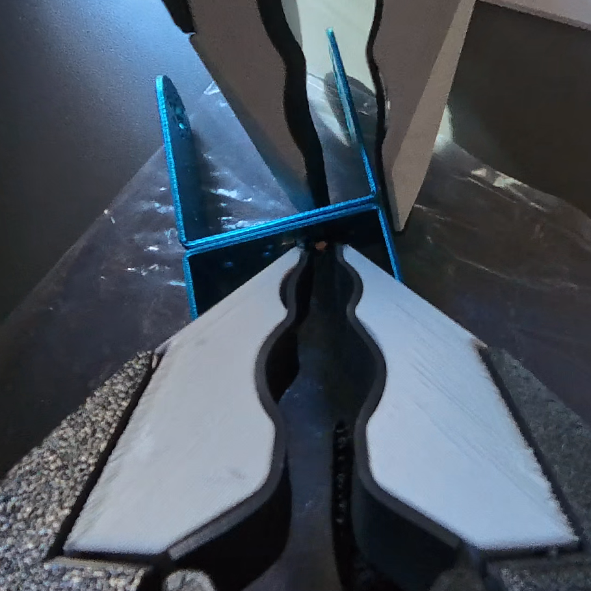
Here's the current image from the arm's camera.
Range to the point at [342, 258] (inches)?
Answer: It's roughly 4.9in from the lens.
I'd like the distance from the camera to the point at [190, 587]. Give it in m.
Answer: Estimated at 0.059m.
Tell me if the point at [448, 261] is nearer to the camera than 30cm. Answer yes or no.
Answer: yes
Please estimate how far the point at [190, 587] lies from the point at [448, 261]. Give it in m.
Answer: Just about 0.121m.
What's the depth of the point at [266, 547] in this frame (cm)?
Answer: I'd estimate 7.3cm.
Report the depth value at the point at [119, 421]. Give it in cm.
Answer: The point at [119, 421] sits about 8.2cm away.
